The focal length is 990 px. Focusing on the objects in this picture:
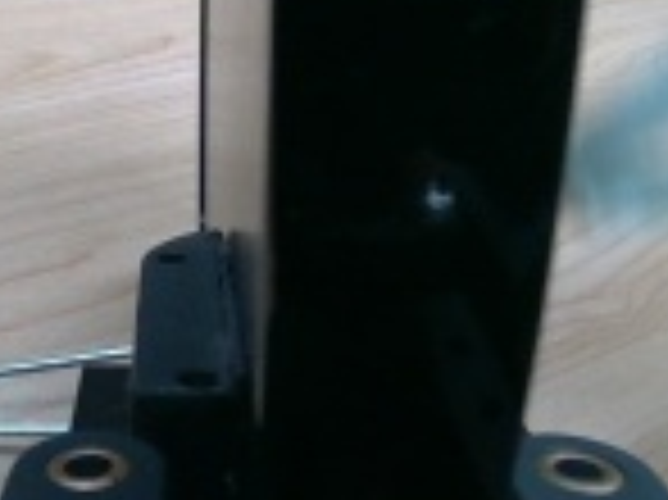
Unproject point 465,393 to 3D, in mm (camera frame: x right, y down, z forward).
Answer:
(8, 9, 63)

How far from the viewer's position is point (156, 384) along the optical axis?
0.273 ft

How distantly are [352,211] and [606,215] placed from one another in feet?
0.921

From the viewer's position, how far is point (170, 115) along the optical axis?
0.301m

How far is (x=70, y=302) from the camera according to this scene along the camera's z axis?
0.225 m

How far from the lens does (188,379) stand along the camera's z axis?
0.279ft

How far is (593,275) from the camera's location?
295mm

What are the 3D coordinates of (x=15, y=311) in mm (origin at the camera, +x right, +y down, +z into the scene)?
(-73, 14, 217)

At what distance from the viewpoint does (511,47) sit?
0.056 m

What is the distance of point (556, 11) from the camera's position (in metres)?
0.056

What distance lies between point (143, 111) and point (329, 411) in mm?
251

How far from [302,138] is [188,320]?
4.4 centimetres

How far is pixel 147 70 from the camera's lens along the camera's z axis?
1.048 feet

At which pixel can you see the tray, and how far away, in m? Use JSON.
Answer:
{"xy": [393, 56], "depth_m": 0.054}

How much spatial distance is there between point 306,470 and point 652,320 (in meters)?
0.239
